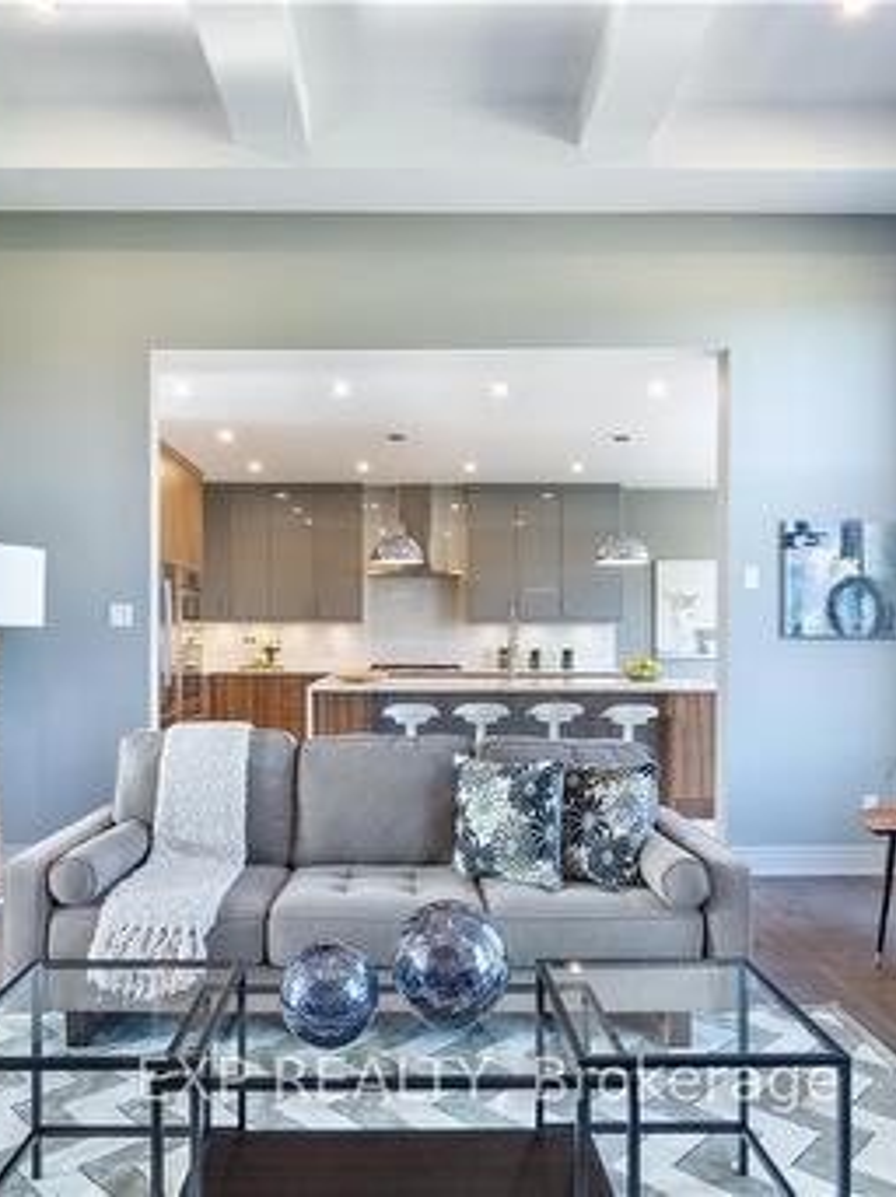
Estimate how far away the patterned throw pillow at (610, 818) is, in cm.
325.8
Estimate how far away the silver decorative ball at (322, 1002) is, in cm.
206.2
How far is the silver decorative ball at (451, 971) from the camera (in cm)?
214.5
